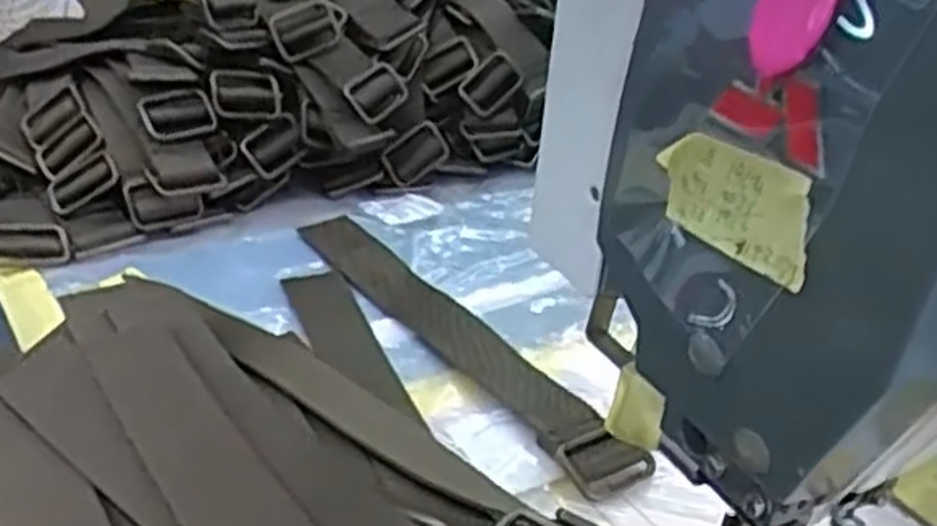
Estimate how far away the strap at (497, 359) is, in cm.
48.4
